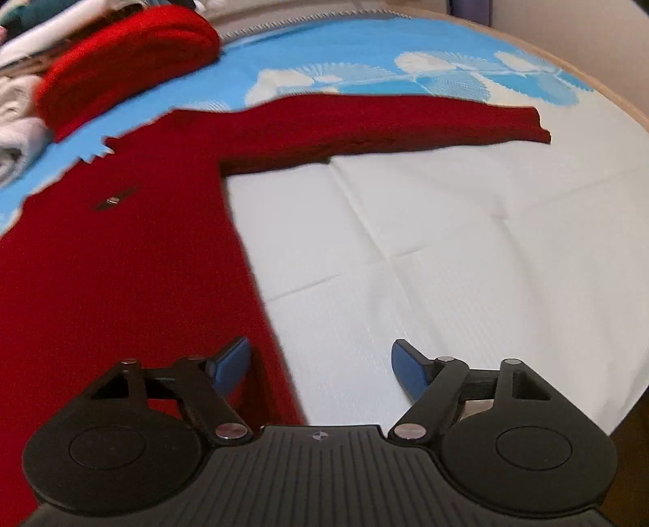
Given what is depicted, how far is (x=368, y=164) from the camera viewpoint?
28.4cm

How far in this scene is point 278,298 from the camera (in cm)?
20.9

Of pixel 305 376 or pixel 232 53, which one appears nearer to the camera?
pixel 305 376

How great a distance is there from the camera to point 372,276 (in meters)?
0.210

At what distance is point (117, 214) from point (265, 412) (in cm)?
26.9

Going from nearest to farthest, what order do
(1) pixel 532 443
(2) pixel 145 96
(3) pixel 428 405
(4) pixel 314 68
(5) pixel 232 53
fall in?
1. (1) pixel 532 443
2. (3) pixel 428 405
3. (4) pixel 314 68
4. (2) pixel 145 96
5. (5) pixel 232 53

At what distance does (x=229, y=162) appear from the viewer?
291mm

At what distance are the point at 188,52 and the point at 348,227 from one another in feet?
2.464

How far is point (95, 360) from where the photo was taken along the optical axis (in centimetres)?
18.1

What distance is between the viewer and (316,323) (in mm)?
194

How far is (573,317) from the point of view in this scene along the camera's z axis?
166 mm

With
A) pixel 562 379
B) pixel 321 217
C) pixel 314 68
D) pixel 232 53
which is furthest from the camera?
pixel 232 53

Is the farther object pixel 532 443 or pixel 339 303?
pixel 339 303

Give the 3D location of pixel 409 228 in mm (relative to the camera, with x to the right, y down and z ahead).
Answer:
(69, -34, 231)

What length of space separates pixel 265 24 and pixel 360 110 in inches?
41.71

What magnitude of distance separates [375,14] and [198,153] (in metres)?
1.153

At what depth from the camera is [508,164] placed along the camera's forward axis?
0.269 meters

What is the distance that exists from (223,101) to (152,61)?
1.292ft

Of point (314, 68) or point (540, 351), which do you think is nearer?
point (540, 351)

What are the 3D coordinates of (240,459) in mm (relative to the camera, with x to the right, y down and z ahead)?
(-15, 35, 48)

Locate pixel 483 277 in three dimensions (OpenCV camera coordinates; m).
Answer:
(0.117, 0.004, 0.197)

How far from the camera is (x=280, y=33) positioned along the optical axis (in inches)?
30.77

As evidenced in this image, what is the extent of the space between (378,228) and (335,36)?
769mm
